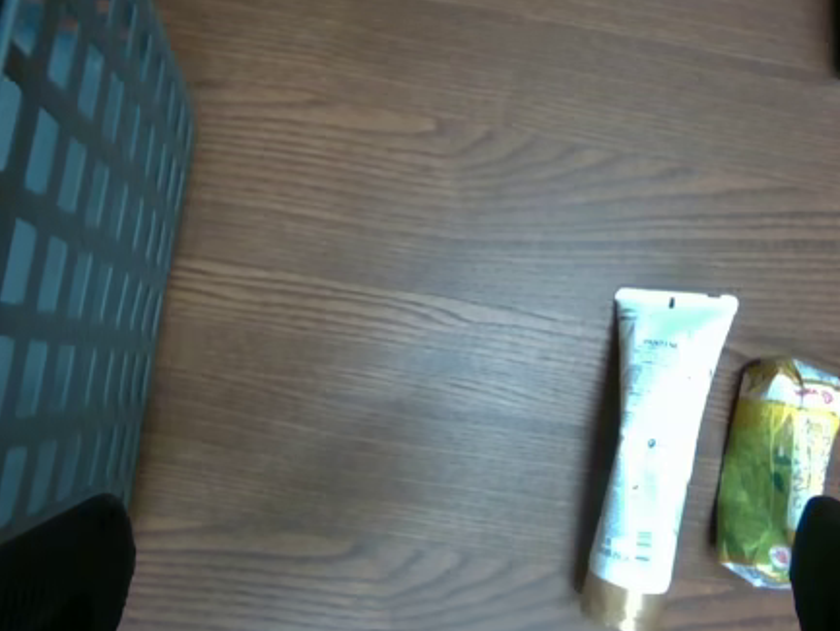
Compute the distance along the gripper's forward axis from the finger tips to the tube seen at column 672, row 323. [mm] about 282 mm
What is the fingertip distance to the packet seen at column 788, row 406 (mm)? about 359 mm
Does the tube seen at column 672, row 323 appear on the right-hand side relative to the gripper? yes
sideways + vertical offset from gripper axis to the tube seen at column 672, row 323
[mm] right by 138 mm, then down by 111 mm
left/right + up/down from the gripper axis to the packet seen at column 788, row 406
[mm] right by 207 mm, then down by 152 mm
